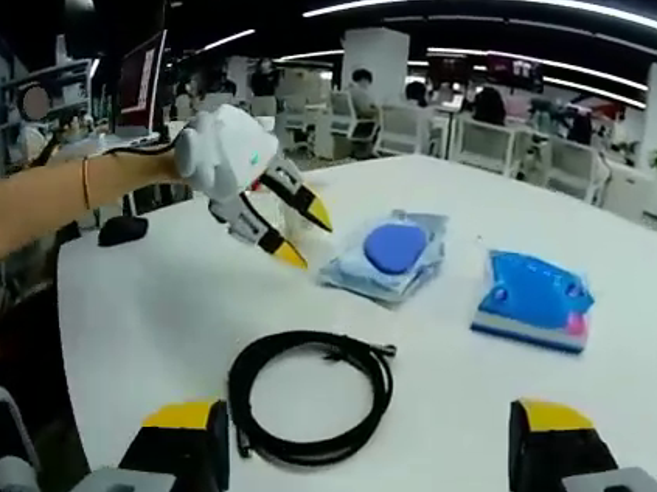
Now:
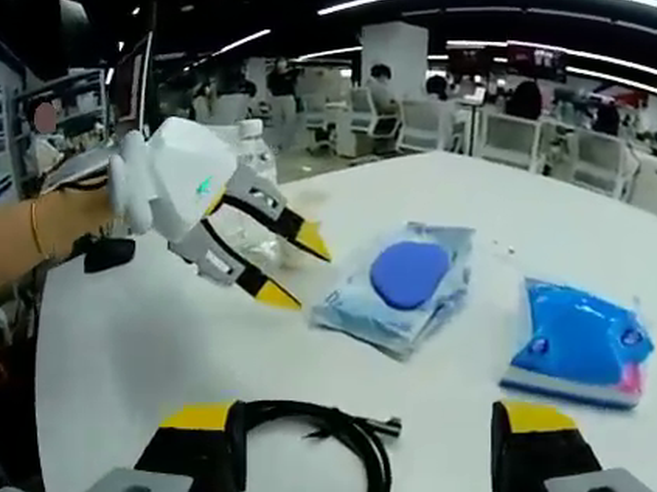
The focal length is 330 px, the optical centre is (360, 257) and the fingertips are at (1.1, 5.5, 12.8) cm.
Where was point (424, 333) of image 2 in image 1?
[408, 290]
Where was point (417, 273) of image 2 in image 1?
[401, 248]
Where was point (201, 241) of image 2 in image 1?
[237, 204]
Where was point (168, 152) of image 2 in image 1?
[227, 130]
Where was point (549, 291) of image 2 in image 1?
[506, 256]
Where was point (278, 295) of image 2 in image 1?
[291, 255]
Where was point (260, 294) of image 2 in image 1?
[277, 252]
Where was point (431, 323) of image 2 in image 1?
[414, 283]
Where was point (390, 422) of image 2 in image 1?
[387, 347]
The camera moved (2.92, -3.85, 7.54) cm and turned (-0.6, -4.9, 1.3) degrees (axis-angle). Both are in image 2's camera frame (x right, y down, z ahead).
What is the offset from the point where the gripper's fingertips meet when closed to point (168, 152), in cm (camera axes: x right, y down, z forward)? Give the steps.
Same point in image 1: (227, 130)
Lens distortion: too large to triangulate
Estimated depth ≈ 15.7 cm
Right of the camera ≈ -10.9 cm
Down from the camera ≈ -5.9 cm
From the fingertips = (right, down, depth) - fingertips = (-10.9, -5.9, 15.7) - (1.1, 5.5, 12.8) = (-12.0, -11.4, 2.9) cm
Between the fingers? no
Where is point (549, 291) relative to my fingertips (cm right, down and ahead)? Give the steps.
Same point in image 1: (506, 256)
Lens distortion: too large to triangulate
Estimated depth ≈ 25.2 cm
Right of the camera ≈ 16.3 cm
Down from the camera ≈ 2.9 cm
From the fingertips = (right, down, depth) - fingertips = (16.3, 2.9, 25.2) - (1.1, 5.5, 12.8) = (15.2, -2.6, 12.4) cm
Between the fingers? no
